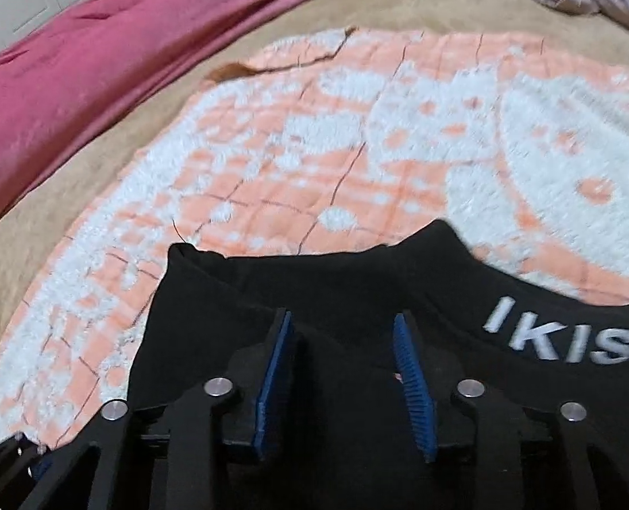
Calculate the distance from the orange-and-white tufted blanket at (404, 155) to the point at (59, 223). approximately 33.5 cm
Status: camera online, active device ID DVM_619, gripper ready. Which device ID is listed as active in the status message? The active device ID is DVM_619.
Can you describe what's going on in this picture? Black gripper fingers with blue ridged pads are positioned over a piece of black fabric with pale lettering on it. The fabric lies on an orange and white patterned textile with a fuzzy texture. A deep pink cloth and a tan surface can be seen behind it.
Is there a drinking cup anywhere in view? No, there is no drinking cup in view.
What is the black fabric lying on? An orange and white patterned textile.
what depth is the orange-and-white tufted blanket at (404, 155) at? approximately 22.8 cm
